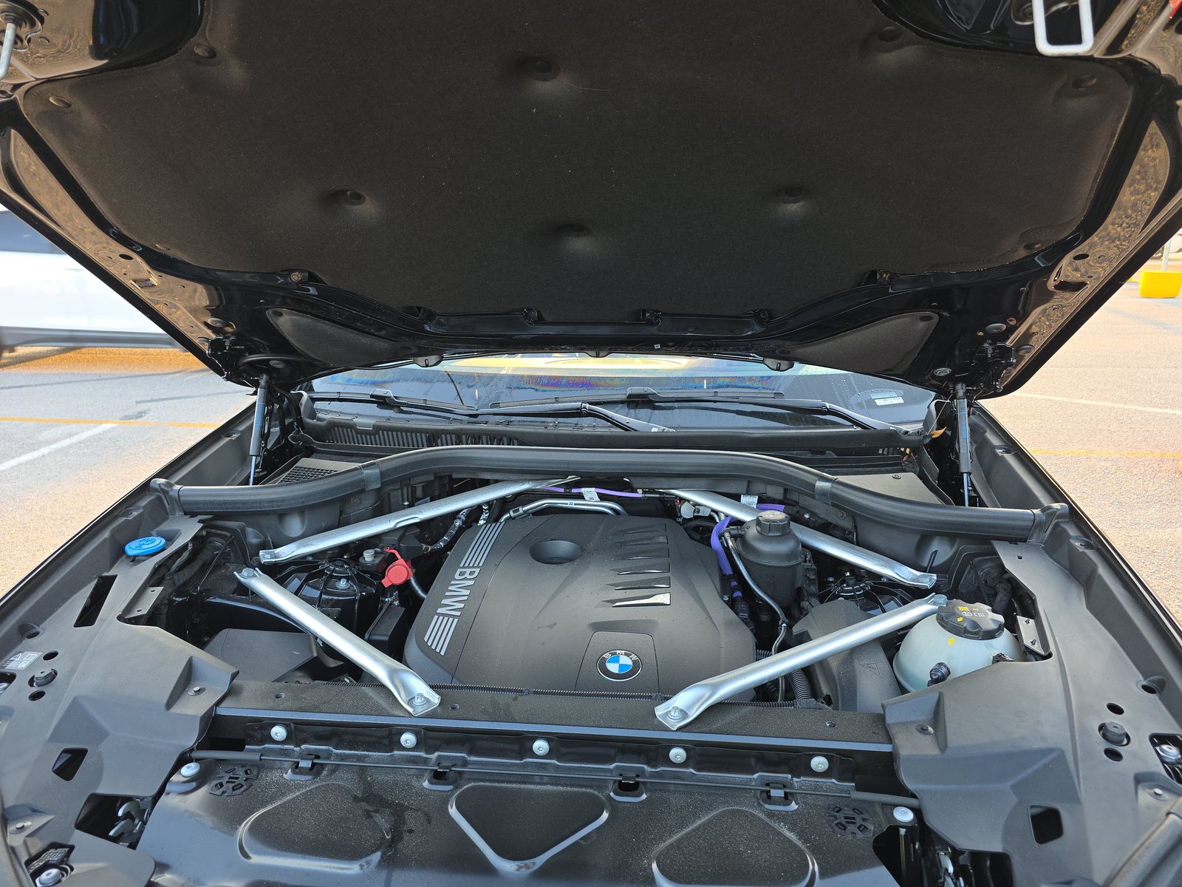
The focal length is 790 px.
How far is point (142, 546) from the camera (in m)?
1.292
